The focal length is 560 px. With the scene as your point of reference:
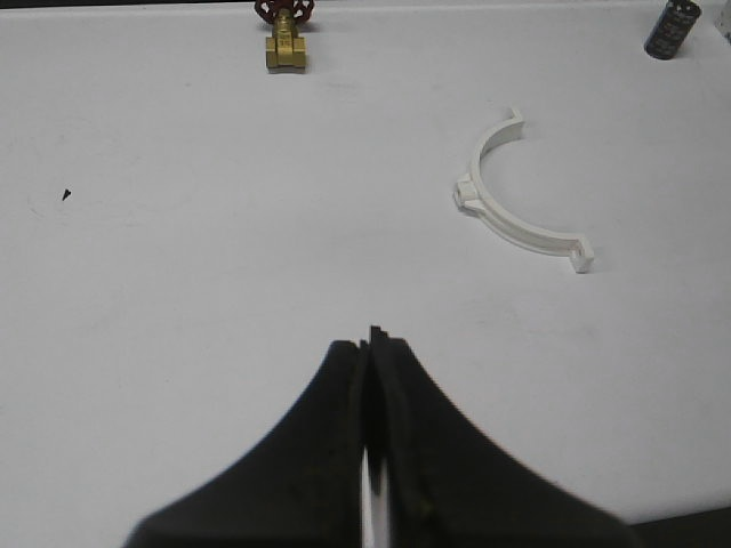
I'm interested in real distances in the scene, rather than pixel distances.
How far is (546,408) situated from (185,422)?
21.1 centimetres

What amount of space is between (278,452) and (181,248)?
1.088ft

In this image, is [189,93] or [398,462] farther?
[189,93]

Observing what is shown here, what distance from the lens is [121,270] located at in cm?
37.3

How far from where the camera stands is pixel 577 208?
0.427 m

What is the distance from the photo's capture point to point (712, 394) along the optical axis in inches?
13.65

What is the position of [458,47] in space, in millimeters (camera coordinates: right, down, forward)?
(87, -190, 532)

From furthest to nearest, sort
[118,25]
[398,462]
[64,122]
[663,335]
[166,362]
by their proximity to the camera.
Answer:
[118,25] > [64,122] > [663,335] > [166,362] > [398,462]

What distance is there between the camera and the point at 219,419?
32.2 centimetres

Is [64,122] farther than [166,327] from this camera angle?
Yes

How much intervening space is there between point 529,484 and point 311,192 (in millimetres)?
365

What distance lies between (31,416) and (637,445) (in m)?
0.346

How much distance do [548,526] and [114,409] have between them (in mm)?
315

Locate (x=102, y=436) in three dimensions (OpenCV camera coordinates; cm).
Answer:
(-14.6, 10.4, 31.3)

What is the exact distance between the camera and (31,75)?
0.474m

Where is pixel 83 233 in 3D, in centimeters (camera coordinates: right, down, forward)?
(-19.4, -1.0, 38.8)

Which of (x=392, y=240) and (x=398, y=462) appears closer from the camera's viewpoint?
(x=398, y=462)

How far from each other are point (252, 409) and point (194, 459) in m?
0.040

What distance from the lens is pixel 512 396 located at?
34.0 cm

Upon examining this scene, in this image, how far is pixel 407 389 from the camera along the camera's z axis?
97 millimetres

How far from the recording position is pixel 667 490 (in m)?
0.314

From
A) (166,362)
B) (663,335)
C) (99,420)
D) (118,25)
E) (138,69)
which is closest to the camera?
(99,420)

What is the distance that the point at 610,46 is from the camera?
539 mm
